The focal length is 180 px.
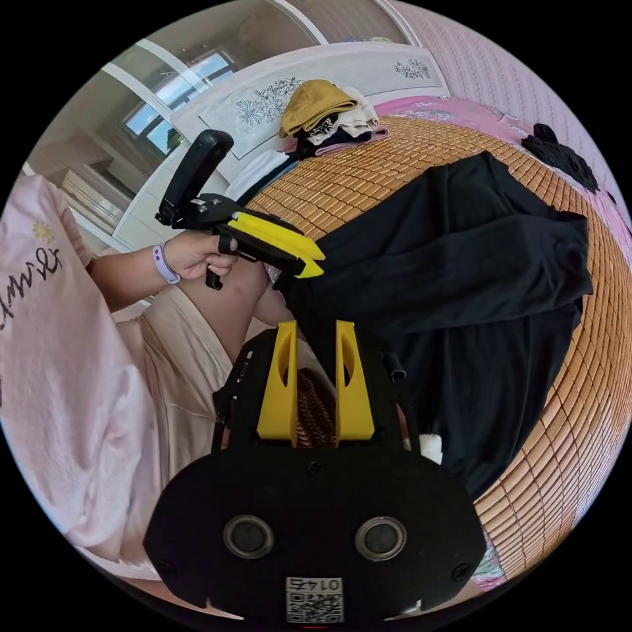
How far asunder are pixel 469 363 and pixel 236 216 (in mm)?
300

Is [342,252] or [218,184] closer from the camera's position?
[342,252]

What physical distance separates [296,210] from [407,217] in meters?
0.268

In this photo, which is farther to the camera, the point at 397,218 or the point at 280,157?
the point at 280,157

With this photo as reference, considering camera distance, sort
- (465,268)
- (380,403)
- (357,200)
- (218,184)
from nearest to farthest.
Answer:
(380,403)
(465,268)
(357,200)
(218,184)

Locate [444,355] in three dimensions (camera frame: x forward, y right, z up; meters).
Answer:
(0.181, 0.147, -0.037)

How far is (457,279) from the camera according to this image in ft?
0.639

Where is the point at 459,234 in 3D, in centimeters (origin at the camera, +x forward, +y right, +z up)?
(20.5, 20.9, 13.0)

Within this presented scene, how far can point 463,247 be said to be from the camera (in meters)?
0.199

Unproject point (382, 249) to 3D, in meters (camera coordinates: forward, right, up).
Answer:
(0.258, 0.101, 0.112)

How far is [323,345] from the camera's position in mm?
278

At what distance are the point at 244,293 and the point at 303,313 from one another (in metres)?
0.165

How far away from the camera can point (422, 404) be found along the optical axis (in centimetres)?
18.4

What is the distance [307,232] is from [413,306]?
25.6 cm

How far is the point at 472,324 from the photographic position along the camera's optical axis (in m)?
0.174

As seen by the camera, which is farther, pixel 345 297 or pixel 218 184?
pixel 218 184

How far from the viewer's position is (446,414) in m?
0.164

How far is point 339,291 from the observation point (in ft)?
0.886

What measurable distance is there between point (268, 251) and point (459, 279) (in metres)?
0.231

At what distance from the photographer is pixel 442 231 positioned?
21.8 cm

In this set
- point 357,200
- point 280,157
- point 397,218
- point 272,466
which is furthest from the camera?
point 280,157

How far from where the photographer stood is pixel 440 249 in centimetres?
21.6

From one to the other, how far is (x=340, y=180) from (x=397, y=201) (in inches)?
7.56
